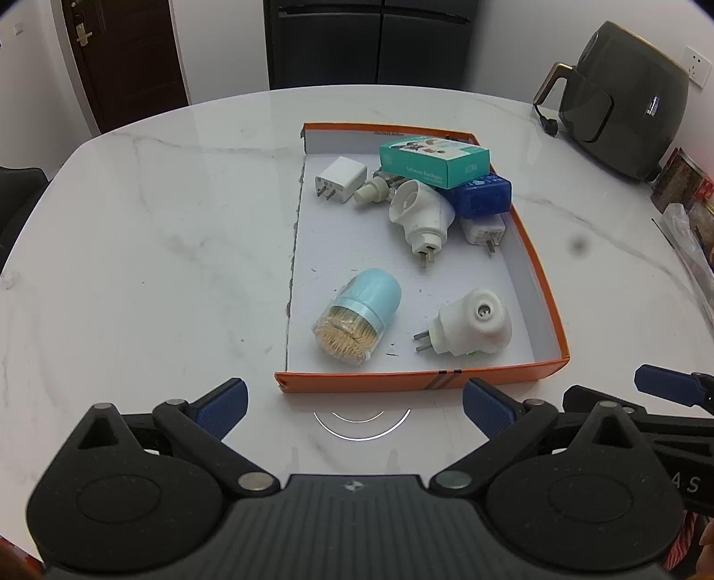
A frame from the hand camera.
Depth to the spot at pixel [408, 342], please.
Around 28.4 cm

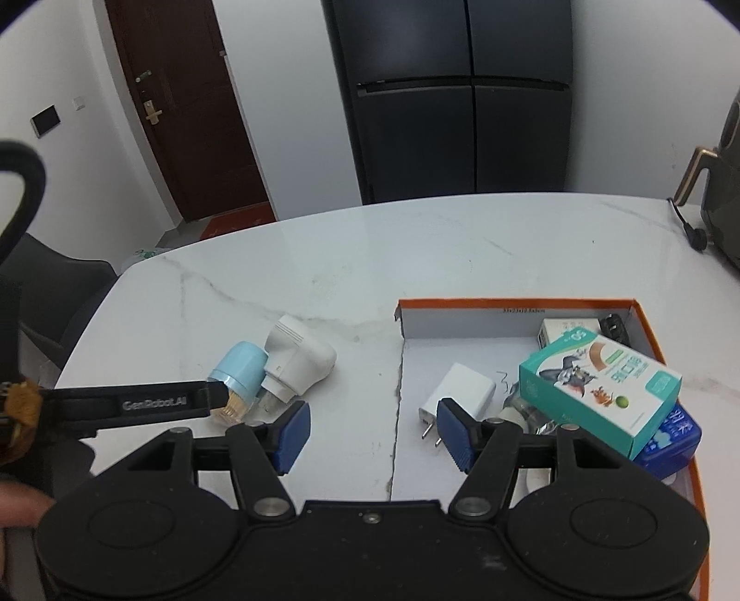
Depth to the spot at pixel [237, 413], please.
Around 27.0 cm

